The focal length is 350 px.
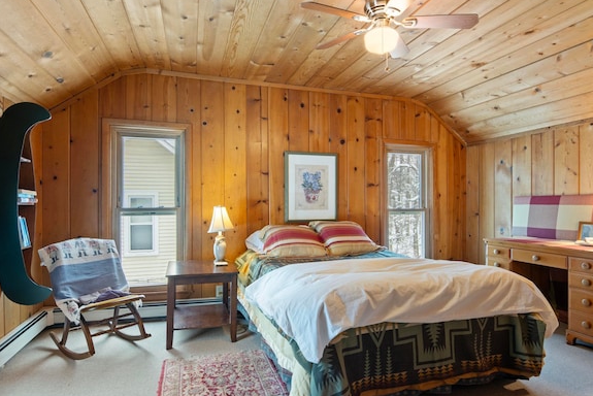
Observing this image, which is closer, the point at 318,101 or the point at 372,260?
the point at 372,260

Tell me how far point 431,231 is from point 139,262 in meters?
3.43

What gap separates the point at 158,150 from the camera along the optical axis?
3567mm

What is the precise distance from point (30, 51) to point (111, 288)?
6.17ft

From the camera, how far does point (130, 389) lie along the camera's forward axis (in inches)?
83.8

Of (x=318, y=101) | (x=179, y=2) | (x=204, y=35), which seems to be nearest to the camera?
(x=179, y=2)

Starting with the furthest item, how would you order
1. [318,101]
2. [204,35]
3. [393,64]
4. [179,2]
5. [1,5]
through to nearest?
[318,101], [393,64], [204,35], [179,2], [1,5]

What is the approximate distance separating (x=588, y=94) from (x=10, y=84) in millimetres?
4684

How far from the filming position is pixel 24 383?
7.18 feet

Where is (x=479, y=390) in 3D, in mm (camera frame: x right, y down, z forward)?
(1107, 1167, 2083)

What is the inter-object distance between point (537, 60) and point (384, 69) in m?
1.28

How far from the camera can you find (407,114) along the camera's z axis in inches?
171

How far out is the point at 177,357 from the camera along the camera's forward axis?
2574 millimetres

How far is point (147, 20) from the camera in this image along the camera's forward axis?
8.24ft

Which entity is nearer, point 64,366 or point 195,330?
point 64,366

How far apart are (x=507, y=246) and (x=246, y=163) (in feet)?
9.06

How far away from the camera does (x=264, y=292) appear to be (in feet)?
7.30

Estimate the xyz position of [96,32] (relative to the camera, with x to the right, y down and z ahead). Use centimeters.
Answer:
(-146, -121, 256)

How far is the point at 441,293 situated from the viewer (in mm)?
1905

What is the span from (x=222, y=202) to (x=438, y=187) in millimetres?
2730

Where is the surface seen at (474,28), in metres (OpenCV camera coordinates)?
(1.34, -1.27, 2.64)

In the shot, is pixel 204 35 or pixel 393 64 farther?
pixel 393 64

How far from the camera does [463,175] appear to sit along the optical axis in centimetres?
461
